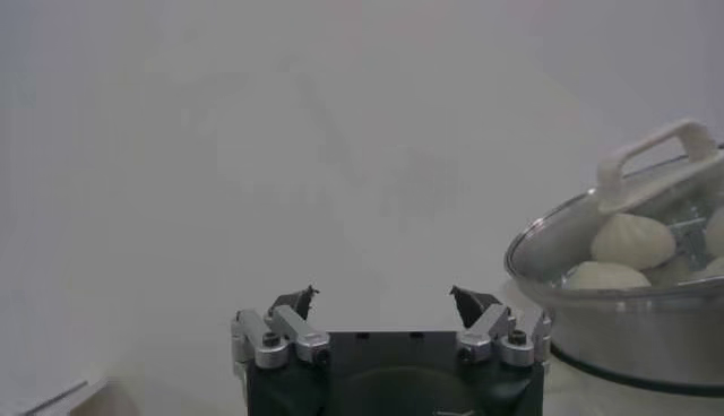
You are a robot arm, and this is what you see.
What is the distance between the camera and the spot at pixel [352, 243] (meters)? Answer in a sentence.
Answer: The camera sees the spot at pixel [352, 243] at a depth of 0.642 m.
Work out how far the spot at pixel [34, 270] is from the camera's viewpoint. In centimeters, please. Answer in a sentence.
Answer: The spot at pixel [34, 270] appears at a camera distance of 63.5 cm.
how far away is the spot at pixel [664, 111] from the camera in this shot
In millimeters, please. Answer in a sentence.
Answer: The camera is separated from the spot at pixel [664, 111] by 626 mm.
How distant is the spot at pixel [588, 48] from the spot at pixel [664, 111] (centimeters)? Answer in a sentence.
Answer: The spot at pixel [588, 48] lies at a distance from the spot at pixel [664, 111] of about 17.0 cm.
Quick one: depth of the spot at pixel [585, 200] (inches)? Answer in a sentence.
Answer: From the lens, the spot at pixel [585, 200] is about 17.6 in away.
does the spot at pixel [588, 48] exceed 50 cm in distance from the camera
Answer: yes
